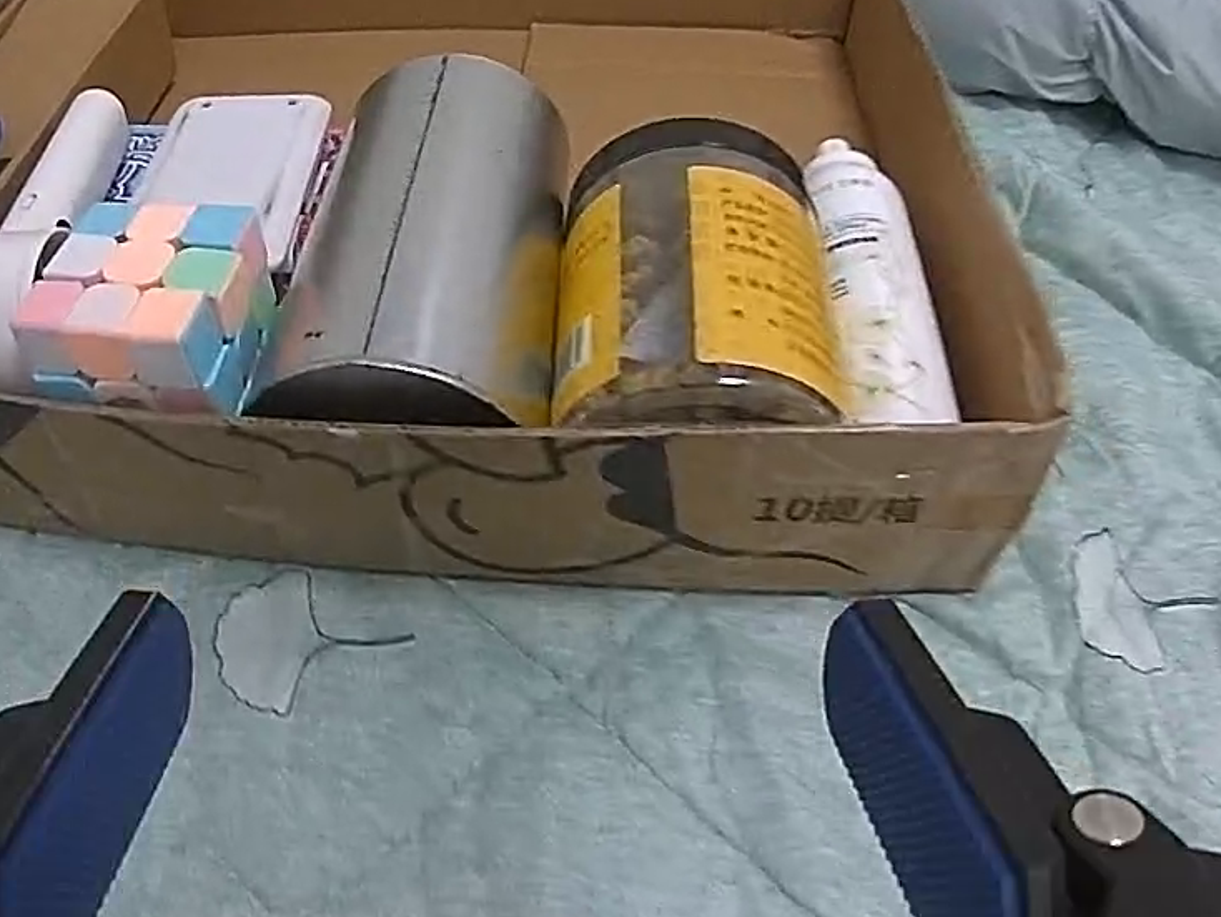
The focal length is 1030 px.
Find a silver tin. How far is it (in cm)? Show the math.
Position in the image: (430, 242)
Endpoints: (314, 231), (559, 251)
Span in pixels = sqrt((559 - 314)^2 + (251 - 231)^2) = 246 px
True span: about 7.4 cm
Distance from the camera = focal length * true span / span in pixels = 1030 * 7.4 / 246 = 31.0 cm
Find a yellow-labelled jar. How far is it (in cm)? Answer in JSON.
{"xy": [697, 273], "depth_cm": 26.6}
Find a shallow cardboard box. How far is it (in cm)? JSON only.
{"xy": [415, 493], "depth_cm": 27.1}
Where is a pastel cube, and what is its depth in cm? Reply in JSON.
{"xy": [147, 310], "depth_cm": 25.4}
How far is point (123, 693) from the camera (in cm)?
9.3
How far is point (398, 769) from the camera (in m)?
0.254
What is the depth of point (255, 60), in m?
0.544
